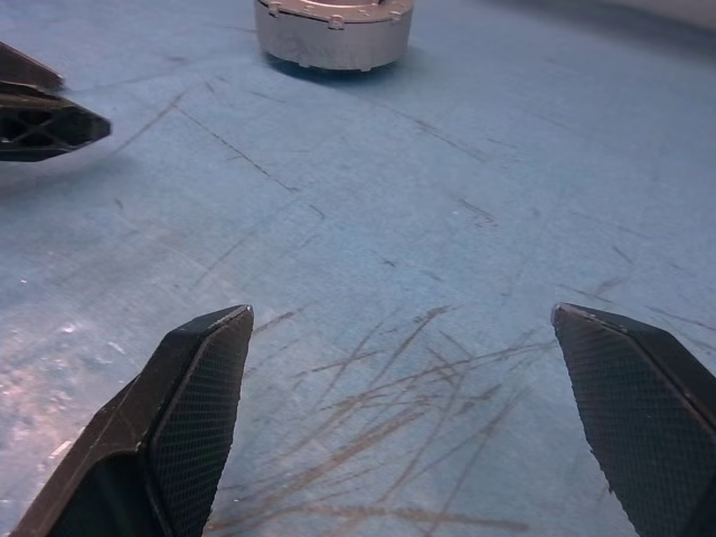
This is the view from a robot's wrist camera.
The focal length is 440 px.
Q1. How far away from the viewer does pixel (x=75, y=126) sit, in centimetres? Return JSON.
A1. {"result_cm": 18.3}

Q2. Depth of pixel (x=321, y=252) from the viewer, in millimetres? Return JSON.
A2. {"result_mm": 170}

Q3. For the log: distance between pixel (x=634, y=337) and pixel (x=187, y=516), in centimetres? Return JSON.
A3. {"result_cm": 8.0}

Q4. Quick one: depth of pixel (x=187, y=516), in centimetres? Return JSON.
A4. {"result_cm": 7.0}

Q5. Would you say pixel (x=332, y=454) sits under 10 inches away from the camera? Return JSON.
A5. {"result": true}

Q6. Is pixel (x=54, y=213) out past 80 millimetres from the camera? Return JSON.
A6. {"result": true}

